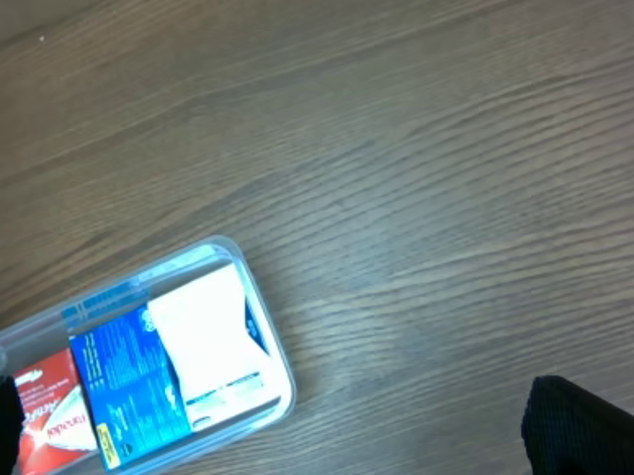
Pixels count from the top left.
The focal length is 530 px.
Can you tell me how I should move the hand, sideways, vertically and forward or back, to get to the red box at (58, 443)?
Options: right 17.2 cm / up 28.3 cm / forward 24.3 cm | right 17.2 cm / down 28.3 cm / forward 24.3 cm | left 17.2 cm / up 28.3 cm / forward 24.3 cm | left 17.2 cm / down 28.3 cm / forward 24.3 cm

left 17.2 cm / down 28.3 cm / forward 24.3 cm

